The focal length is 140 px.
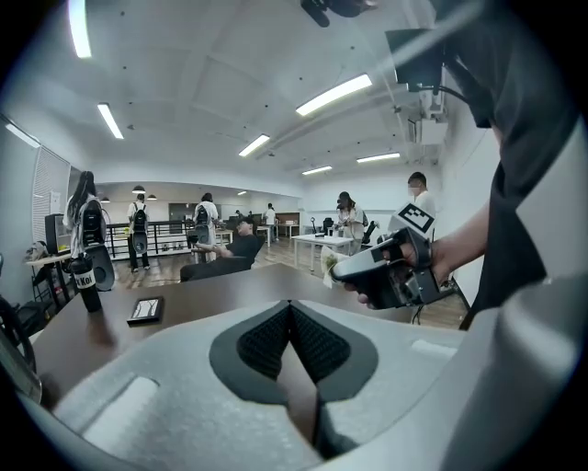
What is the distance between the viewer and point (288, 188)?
608.1cm

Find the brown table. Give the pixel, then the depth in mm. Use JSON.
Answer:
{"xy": [197, 292], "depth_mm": 512}

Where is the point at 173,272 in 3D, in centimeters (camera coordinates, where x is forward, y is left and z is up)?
(231.3, 243.8, -81.8)

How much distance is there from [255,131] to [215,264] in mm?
3929

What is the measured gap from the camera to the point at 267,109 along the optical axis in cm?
267.2

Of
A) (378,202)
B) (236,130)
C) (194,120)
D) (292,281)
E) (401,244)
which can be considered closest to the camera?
(401,244)

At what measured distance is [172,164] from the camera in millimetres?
3065

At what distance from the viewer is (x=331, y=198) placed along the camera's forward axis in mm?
6020

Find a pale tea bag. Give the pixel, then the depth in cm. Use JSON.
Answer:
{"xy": [327, 261], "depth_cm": 20.7}

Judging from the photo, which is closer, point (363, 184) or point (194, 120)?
point (194, 120)

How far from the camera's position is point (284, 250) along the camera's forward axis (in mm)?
4876

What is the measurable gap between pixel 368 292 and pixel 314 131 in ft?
13.66

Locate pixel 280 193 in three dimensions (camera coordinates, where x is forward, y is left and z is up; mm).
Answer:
(5881, 457, 1717)

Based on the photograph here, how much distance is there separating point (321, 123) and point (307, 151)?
1550mm

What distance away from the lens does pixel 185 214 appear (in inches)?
180.37

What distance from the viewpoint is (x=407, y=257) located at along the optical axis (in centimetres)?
15.9

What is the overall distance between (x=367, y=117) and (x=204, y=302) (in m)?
4.32

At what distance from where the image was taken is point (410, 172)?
398.0 cm

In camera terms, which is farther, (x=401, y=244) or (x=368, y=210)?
(x=368, y=210)
